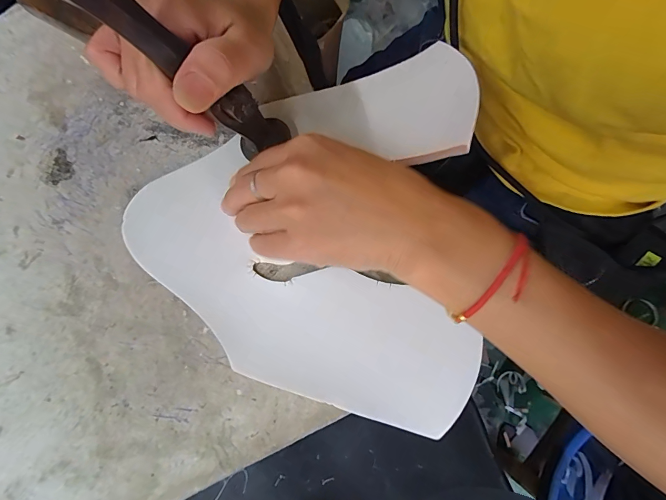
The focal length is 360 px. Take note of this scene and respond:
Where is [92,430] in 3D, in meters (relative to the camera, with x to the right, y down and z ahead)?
(-0.157, 0.117, 0.233)

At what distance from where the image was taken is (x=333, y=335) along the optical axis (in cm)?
23.3

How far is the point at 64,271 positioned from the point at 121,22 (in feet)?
0.600

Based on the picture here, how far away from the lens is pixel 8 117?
0.277 m

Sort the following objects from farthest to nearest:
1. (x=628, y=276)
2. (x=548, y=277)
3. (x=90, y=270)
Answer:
1. (x=628, y=276)
2. (x=90, y=270)
3. (x=548, y=277)

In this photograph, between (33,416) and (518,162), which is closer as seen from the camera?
(33,416)

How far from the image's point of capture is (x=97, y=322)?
0.807ft

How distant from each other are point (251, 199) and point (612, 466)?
1.897ft

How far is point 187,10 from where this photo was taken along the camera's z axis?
173 mm

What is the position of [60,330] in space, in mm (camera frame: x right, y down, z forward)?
(-187, 55, 246)

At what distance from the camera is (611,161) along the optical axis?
0.851 ft

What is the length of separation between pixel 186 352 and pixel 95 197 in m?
0.133

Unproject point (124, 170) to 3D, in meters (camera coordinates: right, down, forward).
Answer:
(-0.155, -0.059, 0.266)

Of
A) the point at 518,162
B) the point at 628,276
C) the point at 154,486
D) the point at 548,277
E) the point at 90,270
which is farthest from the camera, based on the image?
the point at 628,276

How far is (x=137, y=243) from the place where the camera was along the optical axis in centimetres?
24.5

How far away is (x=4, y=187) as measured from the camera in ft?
0.876

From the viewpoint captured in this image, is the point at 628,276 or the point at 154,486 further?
the point at 628,276

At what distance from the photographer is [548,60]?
183mm

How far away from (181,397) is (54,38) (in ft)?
0.977

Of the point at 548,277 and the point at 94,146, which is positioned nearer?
the point at 548,277

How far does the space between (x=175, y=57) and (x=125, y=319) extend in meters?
0.172

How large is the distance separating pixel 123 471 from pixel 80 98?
270mm

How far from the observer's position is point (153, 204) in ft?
0.822
